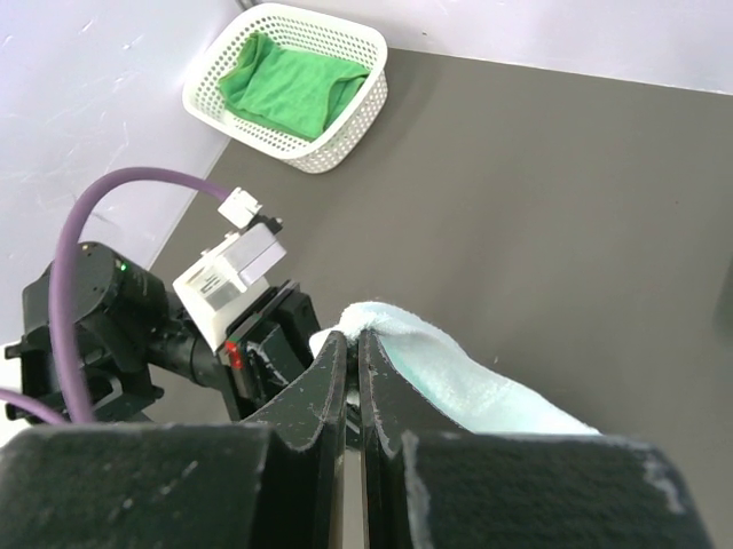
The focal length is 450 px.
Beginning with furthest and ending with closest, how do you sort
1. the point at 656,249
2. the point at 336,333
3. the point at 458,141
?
the point at 458,141 > the point at 656,249 > the point at 336,333

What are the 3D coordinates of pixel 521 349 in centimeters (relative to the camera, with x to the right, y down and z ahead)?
(17.6, 8.0, 50.6)

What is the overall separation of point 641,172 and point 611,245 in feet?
0.331

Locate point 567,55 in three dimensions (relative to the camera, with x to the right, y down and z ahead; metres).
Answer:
(0.266, -0.295, 0.588)

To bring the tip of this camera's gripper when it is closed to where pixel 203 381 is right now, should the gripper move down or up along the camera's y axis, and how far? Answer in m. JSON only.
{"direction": "down", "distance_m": 0.050}

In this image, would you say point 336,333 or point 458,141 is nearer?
point 336,333

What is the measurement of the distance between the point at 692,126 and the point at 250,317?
0.558 meters

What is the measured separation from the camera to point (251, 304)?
0.280 m

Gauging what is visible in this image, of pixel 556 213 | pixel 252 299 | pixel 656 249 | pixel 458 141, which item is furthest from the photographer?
pixel 458 141

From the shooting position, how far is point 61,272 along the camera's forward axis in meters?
0.245

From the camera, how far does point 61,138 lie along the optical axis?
2.166 ft

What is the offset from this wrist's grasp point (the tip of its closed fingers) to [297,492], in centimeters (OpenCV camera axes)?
(-0.3, 0.1, -10.4)

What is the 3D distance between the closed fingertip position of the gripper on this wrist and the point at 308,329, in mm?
152

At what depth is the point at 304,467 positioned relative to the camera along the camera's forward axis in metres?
0.044

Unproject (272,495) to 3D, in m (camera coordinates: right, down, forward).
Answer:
(-0.007, 0.017, 0.034)

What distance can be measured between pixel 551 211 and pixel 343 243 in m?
0.280

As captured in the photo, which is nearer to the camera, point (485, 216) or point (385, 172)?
point (485, 216)

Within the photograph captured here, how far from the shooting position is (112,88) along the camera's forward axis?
2.266 feet

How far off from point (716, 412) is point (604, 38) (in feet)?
1.440

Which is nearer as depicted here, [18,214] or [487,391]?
[487,391]

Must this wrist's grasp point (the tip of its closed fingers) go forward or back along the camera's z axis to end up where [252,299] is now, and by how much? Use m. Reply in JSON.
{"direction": "forward", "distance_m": 0.132}

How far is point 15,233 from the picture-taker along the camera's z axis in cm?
65.8

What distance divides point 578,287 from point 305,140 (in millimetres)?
474

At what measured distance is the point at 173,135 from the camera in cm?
79.7

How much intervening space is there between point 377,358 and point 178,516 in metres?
0.085

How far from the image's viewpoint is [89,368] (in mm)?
295

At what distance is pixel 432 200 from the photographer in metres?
0.616
